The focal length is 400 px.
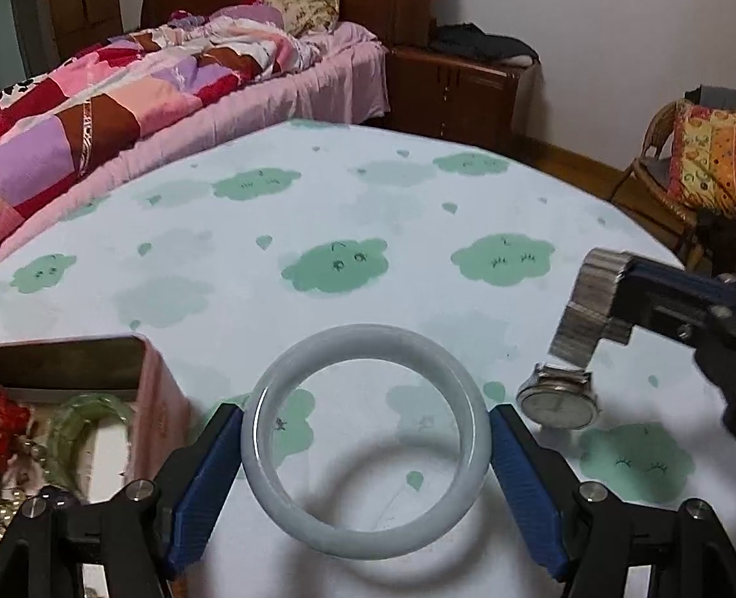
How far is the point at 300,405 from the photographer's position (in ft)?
0.590

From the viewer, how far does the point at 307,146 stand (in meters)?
0.344

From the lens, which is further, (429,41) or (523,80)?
(429,41)

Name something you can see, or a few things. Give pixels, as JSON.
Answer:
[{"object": "red ornament", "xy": [0, 429]}, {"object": "cushion", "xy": [730, 163]}, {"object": "green bangle", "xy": [91, 422]}, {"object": "pale grey-white jade bangle", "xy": [296, 364]}, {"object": "band", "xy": [587, 325]}]

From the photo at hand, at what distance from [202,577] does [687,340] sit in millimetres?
192

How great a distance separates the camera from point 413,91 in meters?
1.415

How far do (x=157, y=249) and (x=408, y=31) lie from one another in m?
1.559

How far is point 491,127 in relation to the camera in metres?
1.352

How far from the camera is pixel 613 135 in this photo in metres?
1.434

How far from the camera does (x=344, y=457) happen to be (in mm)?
163

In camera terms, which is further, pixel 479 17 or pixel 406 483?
pixel 479 17

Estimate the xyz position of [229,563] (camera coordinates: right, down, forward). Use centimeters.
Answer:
(-5.5, 10.5, 12.6)

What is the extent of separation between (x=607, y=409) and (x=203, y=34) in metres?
1.592

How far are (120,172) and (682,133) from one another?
1.403 metres

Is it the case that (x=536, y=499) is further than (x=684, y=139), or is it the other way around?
(x=684, y=139)

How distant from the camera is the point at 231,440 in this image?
0.100 meters

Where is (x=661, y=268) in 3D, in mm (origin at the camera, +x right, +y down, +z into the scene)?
(98, -11, 107)

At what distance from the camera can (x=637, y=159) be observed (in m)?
0.834
